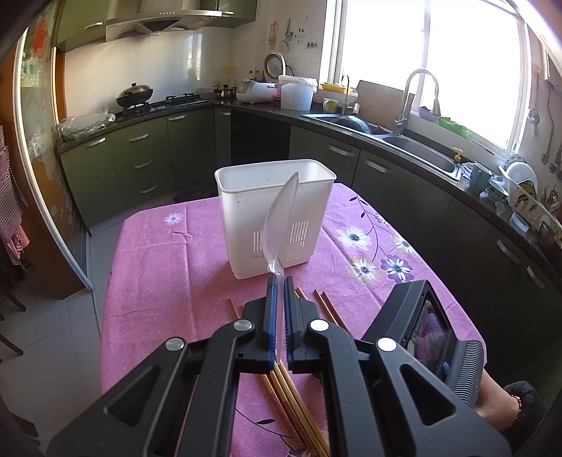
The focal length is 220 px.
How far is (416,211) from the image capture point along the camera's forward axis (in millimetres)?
677

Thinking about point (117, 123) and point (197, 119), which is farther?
point (197, 119)

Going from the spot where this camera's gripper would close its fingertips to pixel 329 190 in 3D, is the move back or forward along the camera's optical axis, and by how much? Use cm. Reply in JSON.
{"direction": "forward", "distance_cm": 13.3}

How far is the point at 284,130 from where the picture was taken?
1.04 meters

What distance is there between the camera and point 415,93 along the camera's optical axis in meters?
0.91

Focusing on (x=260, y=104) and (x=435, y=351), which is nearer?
(x=435, y=351)

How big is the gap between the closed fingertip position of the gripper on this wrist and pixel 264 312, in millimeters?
43

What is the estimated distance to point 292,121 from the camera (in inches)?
38.15

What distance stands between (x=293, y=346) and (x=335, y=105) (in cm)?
145.8

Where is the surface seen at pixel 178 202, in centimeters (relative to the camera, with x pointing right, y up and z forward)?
(-84.4, 23.8, 168.0)

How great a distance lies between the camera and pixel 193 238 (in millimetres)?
379

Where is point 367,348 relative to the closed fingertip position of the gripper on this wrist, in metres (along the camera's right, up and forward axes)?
(0.033, -0.009, -0.064)

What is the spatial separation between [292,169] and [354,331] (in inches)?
9.47

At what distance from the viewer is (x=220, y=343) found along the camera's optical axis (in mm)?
66

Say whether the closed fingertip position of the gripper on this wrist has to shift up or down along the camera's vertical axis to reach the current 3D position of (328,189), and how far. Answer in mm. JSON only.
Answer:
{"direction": "up", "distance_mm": 86}

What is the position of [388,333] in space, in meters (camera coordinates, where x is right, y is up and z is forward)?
(0.066, -0.063, 0.108)

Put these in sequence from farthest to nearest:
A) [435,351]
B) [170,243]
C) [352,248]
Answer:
[352,248], [170,243], [435,351]

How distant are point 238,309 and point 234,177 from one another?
17.6cm

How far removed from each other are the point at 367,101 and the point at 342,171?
25.49 inches

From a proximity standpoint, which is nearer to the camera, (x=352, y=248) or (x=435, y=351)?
(x=435, y=351)

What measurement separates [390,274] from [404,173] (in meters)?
0.49

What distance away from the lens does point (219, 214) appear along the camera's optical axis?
44.1 cm

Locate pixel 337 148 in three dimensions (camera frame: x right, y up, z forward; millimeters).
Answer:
(248, 345, 842)

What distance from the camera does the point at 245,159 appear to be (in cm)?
144.0

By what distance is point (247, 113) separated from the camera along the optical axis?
3.952 ft

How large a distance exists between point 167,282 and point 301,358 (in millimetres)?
299

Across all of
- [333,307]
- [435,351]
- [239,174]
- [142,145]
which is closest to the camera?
[435,351]
